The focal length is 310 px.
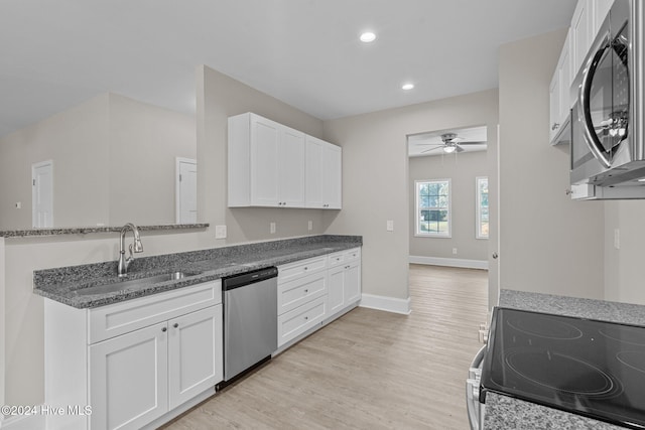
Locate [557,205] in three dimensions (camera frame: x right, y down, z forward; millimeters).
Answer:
(1776, -68, 2361)

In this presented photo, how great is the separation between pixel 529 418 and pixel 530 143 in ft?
7.84

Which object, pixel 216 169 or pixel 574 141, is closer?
pixel 574 141

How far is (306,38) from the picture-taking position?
8.27 feet

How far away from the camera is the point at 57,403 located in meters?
1.77

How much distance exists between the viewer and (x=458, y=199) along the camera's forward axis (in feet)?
24.6

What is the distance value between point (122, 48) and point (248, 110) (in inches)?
47.1

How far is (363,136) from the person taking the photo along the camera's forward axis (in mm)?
4406

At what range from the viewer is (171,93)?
3.66 meters

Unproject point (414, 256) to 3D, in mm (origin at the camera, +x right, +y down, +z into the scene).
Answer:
(2371, 1063, 8047)

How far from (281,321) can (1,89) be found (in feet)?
13.5

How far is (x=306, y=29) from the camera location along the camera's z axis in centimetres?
240

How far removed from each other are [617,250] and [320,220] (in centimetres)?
332

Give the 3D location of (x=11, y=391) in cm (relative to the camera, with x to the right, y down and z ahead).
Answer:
(-178, 101, 179)

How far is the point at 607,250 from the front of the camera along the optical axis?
7.13ft

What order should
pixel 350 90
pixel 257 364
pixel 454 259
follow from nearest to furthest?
pixel 257 364 → pixel 350 90 → pixel 454 259

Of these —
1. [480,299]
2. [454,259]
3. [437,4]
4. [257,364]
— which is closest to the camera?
[437,4]

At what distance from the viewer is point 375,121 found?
170 inches

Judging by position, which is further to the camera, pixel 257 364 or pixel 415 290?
pixel 415 290

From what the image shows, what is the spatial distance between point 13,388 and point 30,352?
0.20 m

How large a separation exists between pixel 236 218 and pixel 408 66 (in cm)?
227

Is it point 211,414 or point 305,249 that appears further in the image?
point 305,249

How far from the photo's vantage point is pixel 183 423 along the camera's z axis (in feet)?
6.47
